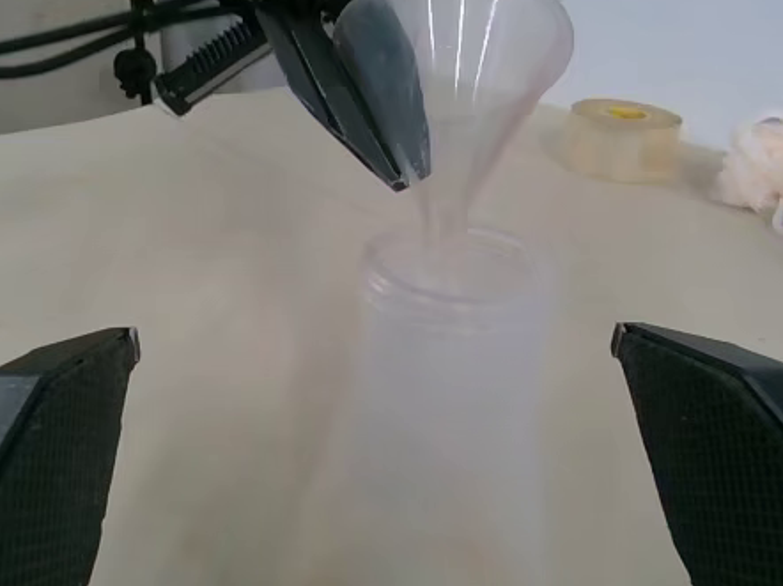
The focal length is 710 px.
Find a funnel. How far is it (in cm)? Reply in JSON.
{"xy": [489, 38], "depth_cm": 17.5}
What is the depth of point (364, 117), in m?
0.19
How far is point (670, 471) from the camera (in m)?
0.09
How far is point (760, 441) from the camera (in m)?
0.07
